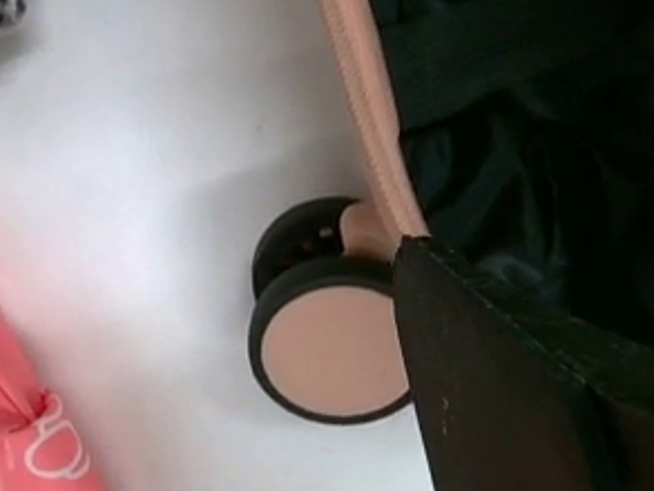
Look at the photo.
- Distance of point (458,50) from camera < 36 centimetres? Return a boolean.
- True
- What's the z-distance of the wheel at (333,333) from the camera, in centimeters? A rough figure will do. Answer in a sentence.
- The depth is 26 centimetres.
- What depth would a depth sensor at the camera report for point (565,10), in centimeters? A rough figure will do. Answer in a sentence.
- Point (565,10) sits about 21 centimetres away.
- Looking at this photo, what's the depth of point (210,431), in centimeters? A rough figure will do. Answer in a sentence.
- It's roughly 32 centimetres from the lens.
